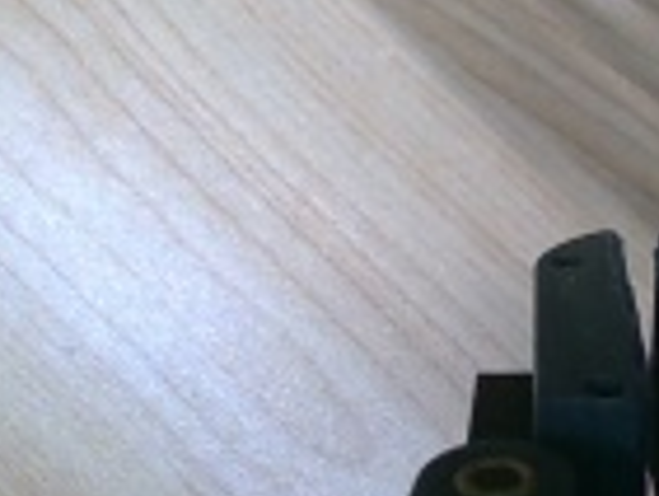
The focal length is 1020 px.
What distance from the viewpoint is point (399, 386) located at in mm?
134

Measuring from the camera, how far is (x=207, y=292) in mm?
141

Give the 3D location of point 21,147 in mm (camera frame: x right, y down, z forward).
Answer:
(-40, -13, 148)

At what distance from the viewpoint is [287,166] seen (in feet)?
0.46

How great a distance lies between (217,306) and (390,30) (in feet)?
0.14

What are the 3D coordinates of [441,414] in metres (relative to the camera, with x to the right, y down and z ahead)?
(0.015, 0.022, 0.132)

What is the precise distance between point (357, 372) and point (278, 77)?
0.132 feet

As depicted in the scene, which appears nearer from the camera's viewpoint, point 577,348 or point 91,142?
point 577,348

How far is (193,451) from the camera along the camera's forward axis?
140 millimetres

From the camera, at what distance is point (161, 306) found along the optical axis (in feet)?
0.47

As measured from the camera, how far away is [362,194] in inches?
5.35

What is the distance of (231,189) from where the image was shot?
0.461ft

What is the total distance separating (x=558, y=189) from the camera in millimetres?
129

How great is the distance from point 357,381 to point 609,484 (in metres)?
0.06

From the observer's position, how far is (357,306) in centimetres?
13.5

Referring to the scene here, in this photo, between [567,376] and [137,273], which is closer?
[567,376]

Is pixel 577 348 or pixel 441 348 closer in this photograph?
pixel 577 348

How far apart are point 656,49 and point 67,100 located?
78mm

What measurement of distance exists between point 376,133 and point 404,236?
0.01 metres

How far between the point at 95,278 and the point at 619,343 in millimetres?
84

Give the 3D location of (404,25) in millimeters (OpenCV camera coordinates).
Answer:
(10, -29, 135)
